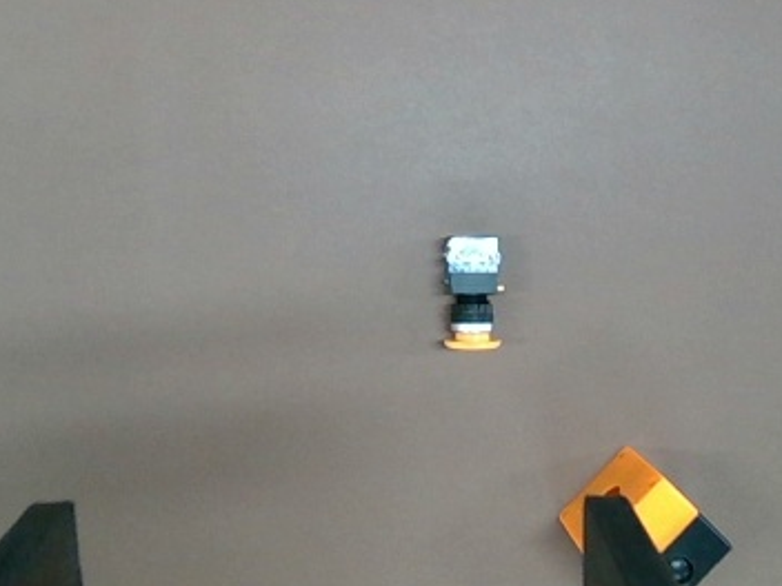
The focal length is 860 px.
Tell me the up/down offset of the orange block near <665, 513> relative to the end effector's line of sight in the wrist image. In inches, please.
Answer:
down by 7.1
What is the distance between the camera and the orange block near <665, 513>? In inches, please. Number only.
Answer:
21.2
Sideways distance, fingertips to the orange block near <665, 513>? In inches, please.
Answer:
right by 7.4
